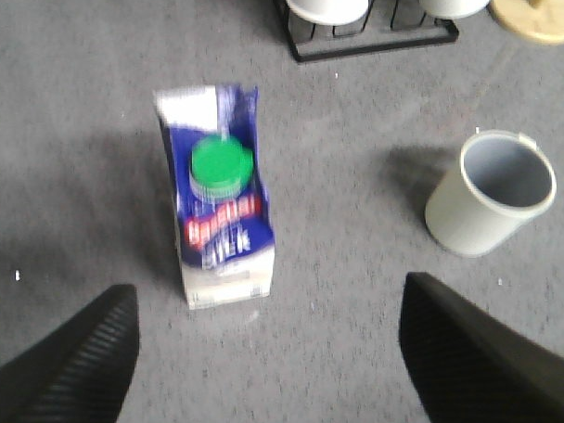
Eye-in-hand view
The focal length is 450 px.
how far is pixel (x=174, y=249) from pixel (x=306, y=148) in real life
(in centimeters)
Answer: 18.7 cm
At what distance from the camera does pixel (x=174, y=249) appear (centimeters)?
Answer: 44.4 cm
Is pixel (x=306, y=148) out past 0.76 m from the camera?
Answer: no
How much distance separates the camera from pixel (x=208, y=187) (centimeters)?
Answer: 27.0 cm
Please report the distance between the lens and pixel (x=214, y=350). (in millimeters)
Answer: 405 mm
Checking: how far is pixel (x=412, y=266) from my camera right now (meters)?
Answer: 0.459 m
